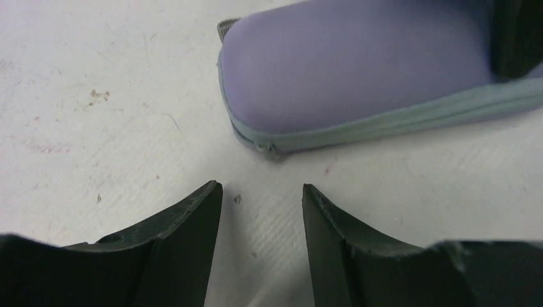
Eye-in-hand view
Input: How far am I from the lilac fabric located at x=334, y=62, measured at the fingertips (centimeters)?
Output: 7.3 centimeters
